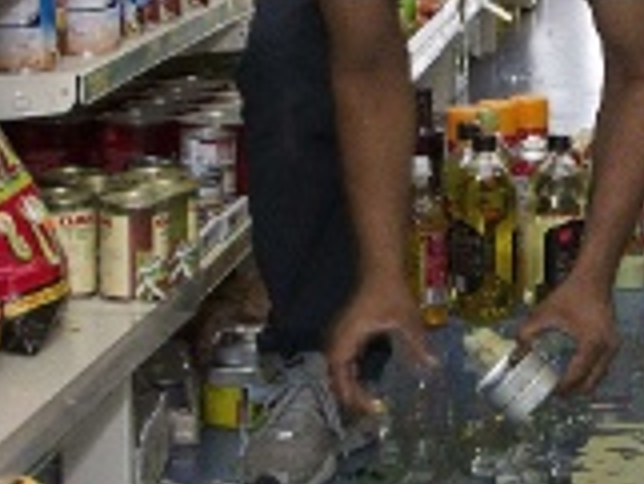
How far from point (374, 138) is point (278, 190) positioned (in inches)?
14.8

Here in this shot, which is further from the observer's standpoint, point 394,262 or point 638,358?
point 638,358

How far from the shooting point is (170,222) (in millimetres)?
4596

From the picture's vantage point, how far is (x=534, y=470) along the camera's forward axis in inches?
183

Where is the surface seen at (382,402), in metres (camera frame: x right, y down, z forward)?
(0.11, 0.28, 4.77)

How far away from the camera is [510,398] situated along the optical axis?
447 cm

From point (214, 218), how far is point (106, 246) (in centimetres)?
51

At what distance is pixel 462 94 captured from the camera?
355 inches

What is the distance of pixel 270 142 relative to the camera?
4.65 metres

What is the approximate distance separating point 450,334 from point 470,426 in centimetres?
72

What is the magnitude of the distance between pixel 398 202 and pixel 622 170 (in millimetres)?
364

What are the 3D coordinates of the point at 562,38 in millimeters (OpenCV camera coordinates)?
(945, -805, 10651)

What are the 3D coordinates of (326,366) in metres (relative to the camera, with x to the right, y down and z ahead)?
(0.01, 0.21, 4.71)

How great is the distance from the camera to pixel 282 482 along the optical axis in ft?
15.0

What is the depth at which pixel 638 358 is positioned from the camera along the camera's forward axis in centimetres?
541

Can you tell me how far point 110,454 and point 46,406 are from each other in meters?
0.64

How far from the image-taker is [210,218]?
196 inches

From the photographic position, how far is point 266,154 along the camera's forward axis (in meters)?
4.66

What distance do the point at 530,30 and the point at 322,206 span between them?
6.40 meters
